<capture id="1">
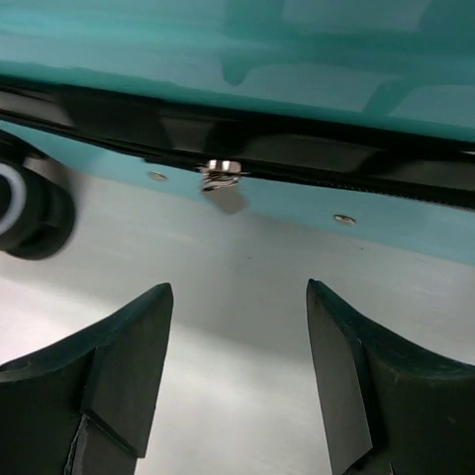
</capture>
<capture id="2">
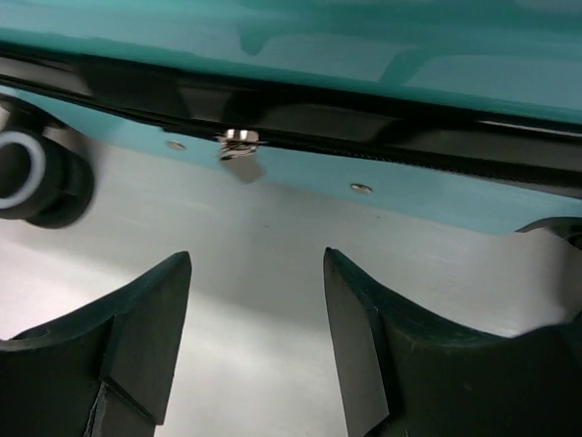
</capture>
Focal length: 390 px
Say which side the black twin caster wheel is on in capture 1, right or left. Left.
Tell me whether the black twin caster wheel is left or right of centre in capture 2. Left.
